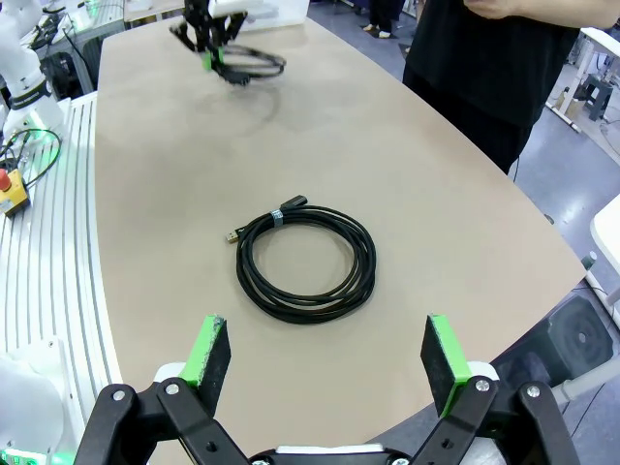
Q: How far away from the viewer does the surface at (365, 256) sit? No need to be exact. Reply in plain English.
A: Roughly 15 inches from the viewpoint.
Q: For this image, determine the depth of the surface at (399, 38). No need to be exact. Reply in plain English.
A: The camera is 119 inches from the surface at (399, 38).
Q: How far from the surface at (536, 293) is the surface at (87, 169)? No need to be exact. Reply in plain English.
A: Looks like 35 inches.
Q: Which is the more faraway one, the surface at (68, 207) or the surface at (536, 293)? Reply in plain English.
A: My answer is the surface at (68, 207).
